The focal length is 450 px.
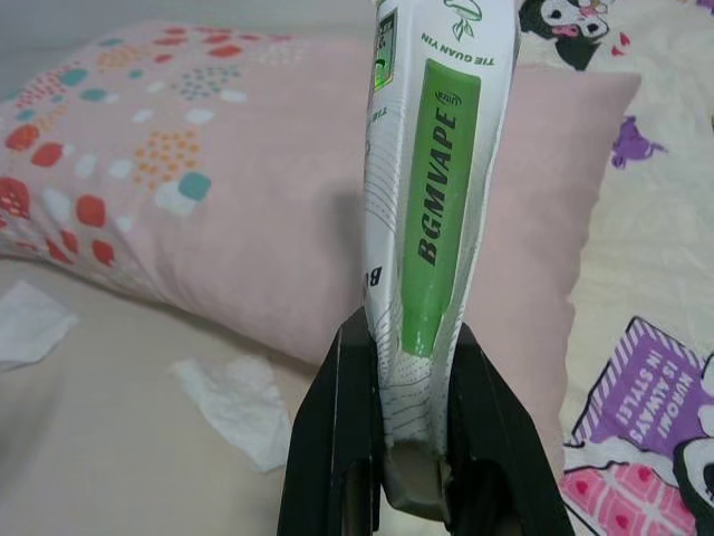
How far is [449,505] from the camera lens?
0.07 meters

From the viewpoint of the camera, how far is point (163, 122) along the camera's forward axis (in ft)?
1.24

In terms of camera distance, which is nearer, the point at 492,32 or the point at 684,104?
the point at 492,32

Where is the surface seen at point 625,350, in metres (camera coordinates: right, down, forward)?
(0.216, 0.067, 0.366)

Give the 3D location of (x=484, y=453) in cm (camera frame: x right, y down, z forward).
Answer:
(1.8, 2.7, 6.5)

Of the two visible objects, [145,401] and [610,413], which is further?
[145,401]

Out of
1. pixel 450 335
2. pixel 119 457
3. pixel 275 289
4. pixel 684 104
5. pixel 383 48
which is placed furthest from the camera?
pixel 684 104

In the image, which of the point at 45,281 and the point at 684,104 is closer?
the point at 45,281

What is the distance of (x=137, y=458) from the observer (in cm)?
34.5

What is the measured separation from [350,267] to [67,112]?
31.6cm

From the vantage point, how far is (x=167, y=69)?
0.43 metres

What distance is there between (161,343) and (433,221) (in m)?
0.37

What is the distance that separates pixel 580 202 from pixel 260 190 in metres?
0.24

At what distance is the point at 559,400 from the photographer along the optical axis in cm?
26.4

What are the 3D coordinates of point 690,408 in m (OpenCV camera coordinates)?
(0.248, 0.106, 0.339)

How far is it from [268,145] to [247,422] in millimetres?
213

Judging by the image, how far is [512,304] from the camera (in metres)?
0.28

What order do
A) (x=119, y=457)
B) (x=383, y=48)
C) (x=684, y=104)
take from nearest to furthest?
(x=383, y=48) < (x=119, y=457) < (x=684, y=104)

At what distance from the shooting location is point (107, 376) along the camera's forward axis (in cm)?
38.6

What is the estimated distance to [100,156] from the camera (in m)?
0.37

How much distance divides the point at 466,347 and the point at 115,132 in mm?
393

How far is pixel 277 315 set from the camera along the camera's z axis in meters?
0.31

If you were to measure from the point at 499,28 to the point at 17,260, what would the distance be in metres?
0.54
